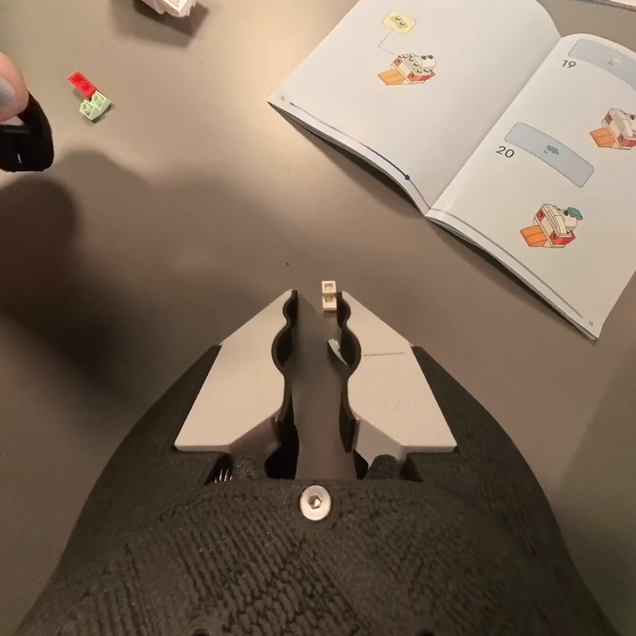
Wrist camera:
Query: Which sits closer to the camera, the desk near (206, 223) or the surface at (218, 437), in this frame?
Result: The surface at (218, 437).
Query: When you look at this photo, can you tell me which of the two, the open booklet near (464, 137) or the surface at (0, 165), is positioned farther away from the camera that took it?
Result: The open booklet near (464, 137).
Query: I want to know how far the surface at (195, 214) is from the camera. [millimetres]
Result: Approximately 159 millimetres.
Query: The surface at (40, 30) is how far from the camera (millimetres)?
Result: Approximately 168 millimetres.
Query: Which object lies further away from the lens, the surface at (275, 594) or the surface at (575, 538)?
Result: The surface at (575, 538).
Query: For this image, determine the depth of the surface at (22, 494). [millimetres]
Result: Approximately 134 millimetres.
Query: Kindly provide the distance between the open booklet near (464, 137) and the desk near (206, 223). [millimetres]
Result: Approximately 171 millimetres.
